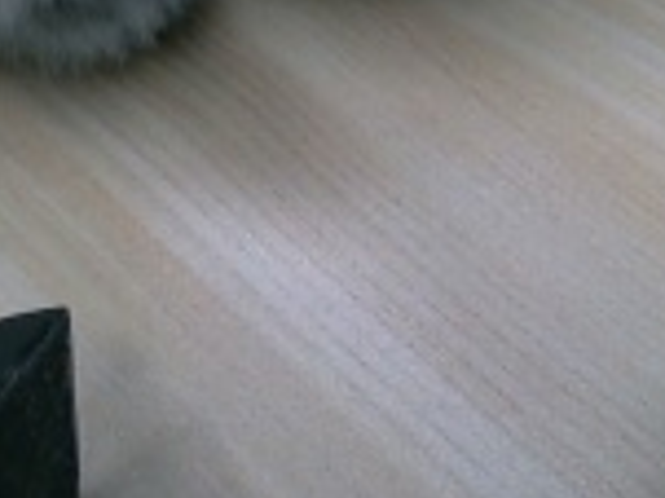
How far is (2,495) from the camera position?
2.82 inches

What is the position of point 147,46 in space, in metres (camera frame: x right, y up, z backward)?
(-0.027, 0.029, -0.139)

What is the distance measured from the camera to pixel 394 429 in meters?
0.108

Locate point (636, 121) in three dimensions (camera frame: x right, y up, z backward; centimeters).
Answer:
(4.2, 1.7, -13.2)

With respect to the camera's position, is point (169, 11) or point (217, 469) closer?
point (217, 469)

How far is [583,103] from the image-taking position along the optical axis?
0.439 ft

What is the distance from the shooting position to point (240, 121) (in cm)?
13.2

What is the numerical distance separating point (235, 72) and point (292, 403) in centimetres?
5.1

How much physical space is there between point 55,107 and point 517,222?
0.065 m

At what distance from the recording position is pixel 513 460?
4.19 inches

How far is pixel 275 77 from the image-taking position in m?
0.136

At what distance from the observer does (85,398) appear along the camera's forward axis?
110mm

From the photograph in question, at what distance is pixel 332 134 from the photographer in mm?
131

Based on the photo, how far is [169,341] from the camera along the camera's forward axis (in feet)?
0.374

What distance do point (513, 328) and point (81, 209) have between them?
2.24 inches

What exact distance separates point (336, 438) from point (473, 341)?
0.067 feet

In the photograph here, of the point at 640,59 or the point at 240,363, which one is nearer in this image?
the point at 240,363

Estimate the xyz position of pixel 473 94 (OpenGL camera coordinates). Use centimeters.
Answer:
(2.0, 2.1, -13.5)

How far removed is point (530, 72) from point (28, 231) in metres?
0.072

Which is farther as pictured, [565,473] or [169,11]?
[169,11]

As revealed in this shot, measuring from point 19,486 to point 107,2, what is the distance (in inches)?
2.98
